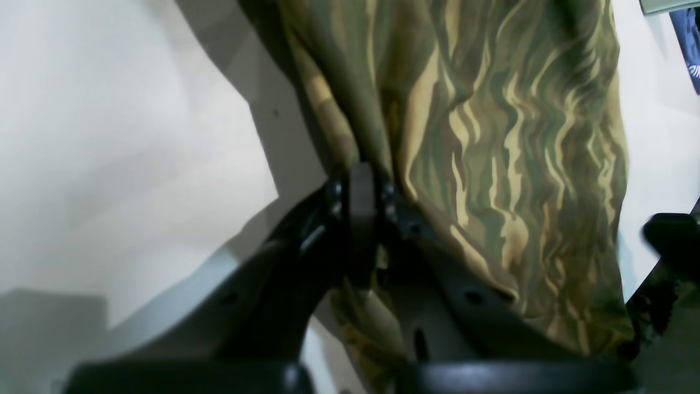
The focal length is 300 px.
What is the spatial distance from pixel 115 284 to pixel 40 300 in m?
0.02

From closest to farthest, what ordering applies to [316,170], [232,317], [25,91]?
[232,317] → [25,91] → [316,170]

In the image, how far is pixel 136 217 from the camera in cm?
9.8

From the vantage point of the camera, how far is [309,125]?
133 mm

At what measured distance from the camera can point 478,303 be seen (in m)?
0.06

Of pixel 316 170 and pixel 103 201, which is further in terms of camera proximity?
pixel 316 170

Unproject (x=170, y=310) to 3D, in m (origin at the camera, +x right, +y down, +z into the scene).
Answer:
(-0.065, 0.039, 0.104)

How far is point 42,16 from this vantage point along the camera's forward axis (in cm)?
8.7

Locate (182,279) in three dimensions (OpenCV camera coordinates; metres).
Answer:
(-0.062, 0.029, 0.106)

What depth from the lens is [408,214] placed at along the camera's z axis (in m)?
0.09

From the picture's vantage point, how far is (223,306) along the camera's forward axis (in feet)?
0.20

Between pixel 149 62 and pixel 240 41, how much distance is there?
0.03m

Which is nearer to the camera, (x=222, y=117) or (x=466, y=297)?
(x=466, y=297)

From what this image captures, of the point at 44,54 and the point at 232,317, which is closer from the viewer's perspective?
the point at 232,317

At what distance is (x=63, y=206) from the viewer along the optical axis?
0.09 metres

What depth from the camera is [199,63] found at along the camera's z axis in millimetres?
110

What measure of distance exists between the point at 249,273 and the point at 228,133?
6.8cm

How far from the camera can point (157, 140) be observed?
102 millimetres

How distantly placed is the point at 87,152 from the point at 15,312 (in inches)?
1.97

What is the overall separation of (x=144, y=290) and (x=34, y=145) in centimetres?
5.4

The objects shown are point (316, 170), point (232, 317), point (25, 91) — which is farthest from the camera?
point (316, 170)

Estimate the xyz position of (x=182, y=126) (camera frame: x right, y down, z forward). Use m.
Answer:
(-0.062, -0.026, 0.107)

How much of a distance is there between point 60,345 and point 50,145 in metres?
0.06
